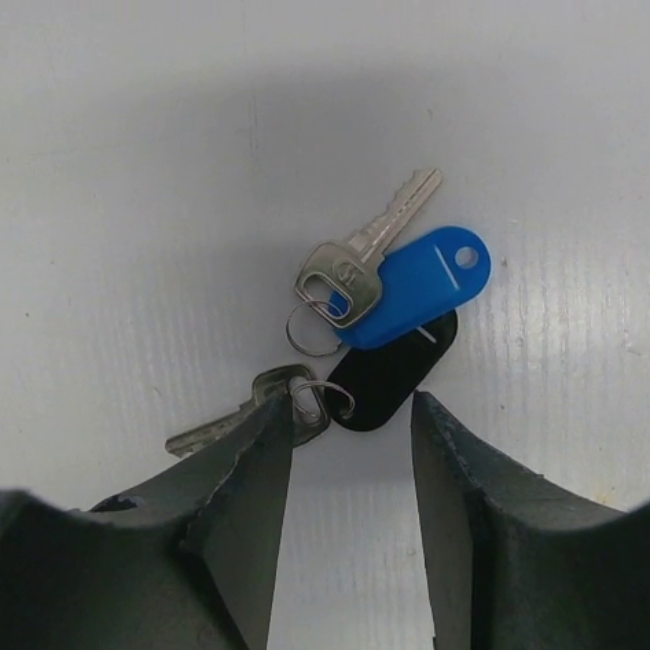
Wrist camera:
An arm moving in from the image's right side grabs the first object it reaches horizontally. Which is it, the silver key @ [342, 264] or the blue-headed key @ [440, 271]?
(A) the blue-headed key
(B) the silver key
A
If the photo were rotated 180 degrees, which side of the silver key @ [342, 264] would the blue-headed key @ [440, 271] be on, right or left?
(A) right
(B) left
B
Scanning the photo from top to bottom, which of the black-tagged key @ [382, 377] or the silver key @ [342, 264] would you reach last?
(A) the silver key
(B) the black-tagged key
B
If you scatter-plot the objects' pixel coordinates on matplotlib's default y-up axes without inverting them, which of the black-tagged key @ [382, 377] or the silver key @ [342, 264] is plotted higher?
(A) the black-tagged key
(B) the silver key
A
